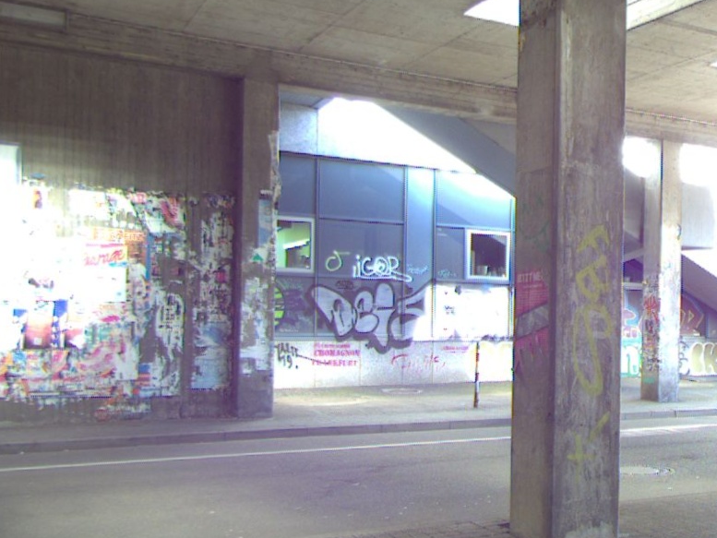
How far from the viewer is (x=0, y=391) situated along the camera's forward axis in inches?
475

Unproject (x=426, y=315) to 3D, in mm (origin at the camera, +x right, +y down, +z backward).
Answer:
(1340, 860, -17686)

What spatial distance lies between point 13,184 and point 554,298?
29.1 ft

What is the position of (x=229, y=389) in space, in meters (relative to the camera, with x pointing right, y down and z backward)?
(-1.69, 1.59, -12.96)

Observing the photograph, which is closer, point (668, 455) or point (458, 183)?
point (668, 455)

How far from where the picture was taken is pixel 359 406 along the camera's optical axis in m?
13.5

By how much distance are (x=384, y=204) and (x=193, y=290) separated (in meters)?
5.58

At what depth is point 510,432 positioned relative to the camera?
543 centimetres

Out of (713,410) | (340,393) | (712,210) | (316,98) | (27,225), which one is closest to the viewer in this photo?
(27,225)

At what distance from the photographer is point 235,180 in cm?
1293

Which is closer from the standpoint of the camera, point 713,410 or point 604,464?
point 604,464

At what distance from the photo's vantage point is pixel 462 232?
1798 centimetres

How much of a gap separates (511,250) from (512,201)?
290 millimetres

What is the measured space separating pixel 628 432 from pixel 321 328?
24.2ft

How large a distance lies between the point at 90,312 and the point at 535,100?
8.47 meters

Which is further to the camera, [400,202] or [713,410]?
[400,202]

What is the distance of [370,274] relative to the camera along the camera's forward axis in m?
17.3

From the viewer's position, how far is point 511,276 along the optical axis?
5.46 metres

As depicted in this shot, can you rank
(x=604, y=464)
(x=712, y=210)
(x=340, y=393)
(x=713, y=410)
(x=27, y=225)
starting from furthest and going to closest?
(x=712, y=210)
(x=340, y=393)
(x=713, y=410)
(x=27, y=225)
(x=604, y=464)

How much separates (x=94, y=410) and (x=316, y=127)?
6716mm

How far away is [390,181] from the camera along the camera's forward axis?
17556 millimetres

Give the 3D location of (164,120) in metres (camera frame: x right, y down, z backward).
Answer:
(-2.43, -1.85, -12.81)

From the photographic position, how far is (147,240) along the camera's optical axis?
1268cm
